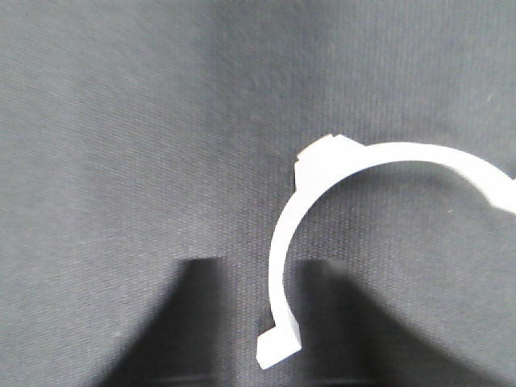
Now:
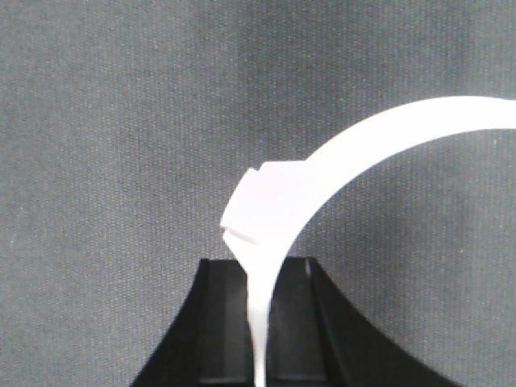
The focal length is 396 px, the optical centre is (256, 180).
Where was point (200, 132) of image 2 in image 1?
[173, 76]
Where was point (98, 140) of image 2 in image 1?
[54, 82]
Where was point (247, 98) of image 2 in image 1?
[227, 38]
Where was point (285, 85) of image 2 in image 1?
[270, 24]
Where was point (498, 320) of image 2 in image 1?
[484, 282]
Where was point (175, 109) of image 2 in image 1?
[144, 48]
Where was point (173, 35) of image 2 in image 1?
out of view
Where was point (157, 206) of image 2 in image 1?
[124, 160]
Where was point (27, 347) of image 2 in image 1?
out of view
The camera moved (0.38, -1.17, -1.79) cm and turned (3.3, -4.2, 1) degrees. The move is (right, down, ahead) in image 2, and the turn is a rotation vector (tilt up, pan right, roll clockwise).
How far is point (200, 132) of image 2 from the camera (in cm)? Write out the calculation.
Match in image 1: (173, 76)
Lens distortion: small
With the camera's turn undone = (173, 76) rotated by (-3.3, 4.2, -1) degrees = (202, 102)
Disparity in y = 102 − 132 = -30 px
Pixels from centre = 102 − 180 = -78 px
Depth = (focal length × move down − pixels from centre × move ahead) / disparity = (396 × (-1.17) − (-78) × (-1.79)) / (-30) = (-463.32 − 139.62) / (-30) = -602.94 / (-30) = 20.1 cm
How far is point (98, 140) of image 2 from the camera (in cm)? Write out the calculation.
Match in image 1: (54, 82)
Lens distortion: small
With the camera's turn undone = (54, 82) rotated by (-3.3, 4.2, -1) degrees = (90, 112)
Disparity in y = 112 − 140 = -28 px
Pixels from centre = 112 − 180 = -68 px
Depth = (focal length × move down − pixels from centre × move ahead) / disparity = (396 × (-1.17) − (-68) × (-1.79)) / (-28) = (-463.32 − 121.72) / (-28) = -585.04 / (-28) = 20.9 cm
